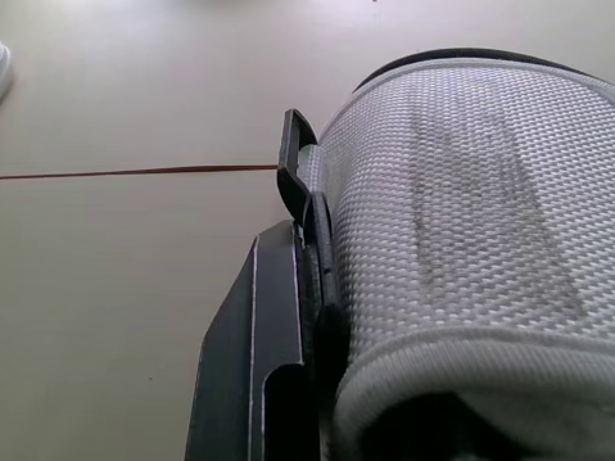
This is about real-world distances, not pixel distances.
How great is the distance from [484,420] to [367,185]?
3.8 cm

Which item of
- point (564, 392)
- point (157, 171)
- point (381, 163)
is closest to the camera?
point (564, 392)

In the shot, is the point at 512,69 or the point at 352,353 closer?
the point at 352,353

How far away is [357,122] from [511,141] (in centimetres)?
3.1

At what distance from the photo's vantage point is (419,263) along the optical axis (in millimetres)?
67

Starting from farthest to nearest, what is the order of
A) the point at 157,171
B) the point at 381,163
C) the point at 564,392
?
the point at 157,171
the point at 381,163
the point at 564,392

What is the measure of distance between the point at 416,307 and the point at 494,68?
0.06m

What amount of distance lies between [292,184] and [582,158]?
4.8cm

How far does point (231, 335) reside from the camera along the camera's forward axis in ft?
0.21

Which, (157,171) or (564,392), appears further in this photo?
(157,171)

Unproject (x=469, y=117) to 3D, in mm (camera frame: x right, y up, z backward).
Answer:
(29, 20, -90)

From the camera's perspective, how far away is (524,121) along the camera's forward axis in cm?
8.9

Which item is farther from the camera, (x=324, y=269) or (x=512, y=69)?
(x=512, y=69)

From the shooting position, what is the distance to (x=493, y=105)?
93mm

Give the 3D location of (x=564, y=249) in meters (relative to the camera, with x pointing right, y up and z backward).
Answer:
(0.034, -0.002, -0.068)

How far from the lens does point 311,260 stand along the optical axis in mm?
73

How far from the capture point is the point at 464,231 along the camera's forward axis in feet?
0.23

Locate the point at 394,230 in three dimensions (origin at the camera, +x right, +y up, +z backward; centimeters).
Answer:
(1.2, 0.0, -7.2)

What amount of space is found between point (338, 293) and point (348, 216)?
1.5 cm

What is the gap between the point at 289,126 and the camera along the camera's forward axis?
114mm

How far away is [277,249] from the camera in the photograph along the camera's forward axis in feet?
0.25

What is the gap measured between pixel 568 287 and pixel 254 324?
39 mm

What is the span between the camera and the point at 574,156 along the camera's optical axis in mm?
83
